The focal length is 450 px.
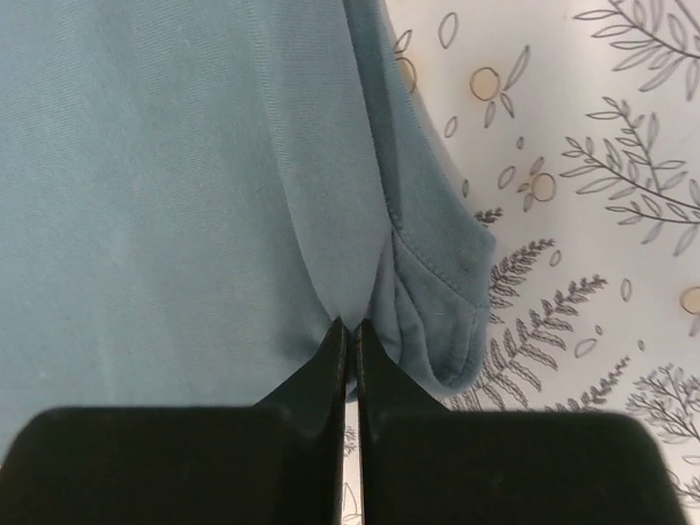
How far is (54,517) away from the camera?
0.029 metres

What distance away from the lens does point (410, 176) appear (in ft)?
0.450

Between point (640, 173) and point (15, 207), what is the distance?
0.697 ft

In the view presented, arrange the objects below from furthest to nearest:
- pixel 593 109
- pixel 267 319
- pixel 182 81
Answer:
1. pixel 267 319
2. pixel 182 81
3. pixel 593 109

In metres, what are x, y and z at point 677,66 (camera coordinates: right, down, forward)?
(0.083, -0.050, 0.113)

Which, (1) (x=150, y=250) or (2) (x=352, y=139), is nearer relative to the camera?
(2) (x=352, y=139)

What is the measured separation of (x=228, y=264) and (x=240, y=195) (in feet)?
0.085

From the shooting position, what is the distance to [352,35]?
128mm

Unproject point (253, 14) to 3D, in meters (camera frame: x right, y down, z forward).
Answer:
(-0.027, -0.070, 0.128)

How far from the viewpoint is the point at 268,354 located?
0.557ft

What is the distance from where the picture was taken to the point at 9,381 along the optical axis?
0.657ft

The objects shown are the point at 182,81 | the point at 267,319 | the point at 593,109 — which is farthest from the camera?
the point at 267,319

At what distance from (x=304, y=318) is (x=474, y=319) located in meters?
0.058

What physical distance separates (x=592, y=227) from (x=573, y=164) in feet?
0.064

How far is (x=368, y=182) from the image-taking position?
5.39 inches

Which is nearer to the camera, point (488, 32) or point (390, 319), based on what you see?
point (488, 32)

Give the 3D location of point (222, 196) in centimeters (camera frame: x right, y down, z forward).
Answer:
(-4.3, -2.2, 15.3)

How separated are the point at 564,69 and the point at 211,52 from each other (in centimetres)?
10.2

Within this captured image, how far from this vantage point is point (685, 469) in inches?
5.78

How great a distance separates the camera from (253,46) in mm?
132

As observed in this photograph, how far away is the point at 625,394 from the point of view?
0.472ft

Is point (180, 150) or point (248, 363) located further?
point (248, 363)

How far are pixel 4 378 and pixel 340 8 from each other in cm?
20.8
